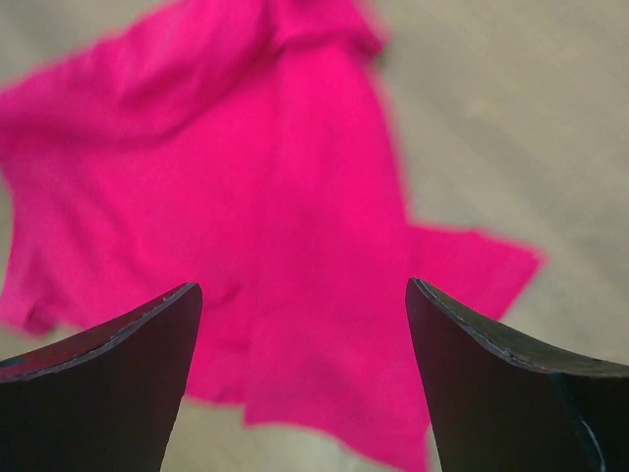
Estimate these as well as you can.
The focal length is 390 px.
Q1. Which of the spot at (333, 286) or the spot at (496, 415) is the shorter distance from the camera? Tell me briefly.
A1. The spot at (496, 415) is the nearer one.

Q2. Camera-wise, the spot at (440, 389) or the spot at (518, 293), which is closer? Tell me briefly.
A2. The spot at (440, 389) is nearer.

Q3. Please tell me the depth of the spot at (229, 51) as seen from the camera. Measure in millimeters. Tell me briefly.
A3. Roughly 311 mm from the viewpoint.

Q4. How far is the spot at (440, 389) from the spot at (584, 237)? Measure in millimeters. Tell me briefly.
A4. Close to 277 mm.

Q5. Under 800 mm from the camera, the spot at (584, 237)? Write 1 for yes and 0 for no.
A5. 1

